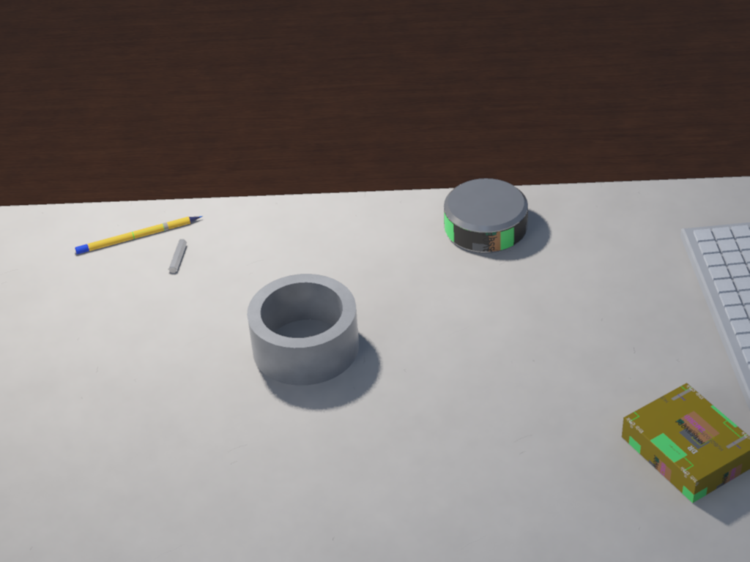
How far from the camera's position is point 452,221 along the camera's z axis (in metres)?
1.41

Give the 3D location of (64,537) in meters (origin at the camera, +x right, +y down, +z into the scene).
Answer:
(-0.257, 0.213, 1.174)

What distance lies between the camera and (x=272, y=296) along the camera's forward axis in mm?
1322

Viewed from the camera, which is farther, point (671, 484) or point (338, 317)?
point (338, 317)

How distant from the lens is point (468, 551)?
114.3 cm

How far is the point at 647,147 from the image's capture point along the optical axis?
279.7 cm

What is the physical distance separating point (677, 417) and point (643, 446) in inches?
1.52

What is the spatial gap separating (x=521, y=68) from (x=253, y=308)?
184.2cm

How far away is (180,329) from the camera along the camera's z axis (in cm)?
135.7

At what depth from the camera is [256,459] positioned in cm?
122.8

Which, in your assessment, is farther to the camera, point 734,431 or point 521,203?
point 521,203

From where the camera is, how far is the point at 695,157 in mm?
2764

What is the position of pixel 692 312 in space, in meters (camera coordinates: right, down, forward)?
(0.301, 0.030, 1.340)

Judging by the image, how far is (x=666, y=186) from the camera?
4.878 ft

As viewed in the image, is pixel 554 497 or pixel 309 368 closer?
pixel 554 497

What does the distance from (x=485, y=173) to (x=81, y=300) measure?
147.0 centimetres

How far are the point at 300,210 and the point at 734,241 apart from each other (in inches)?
17.48
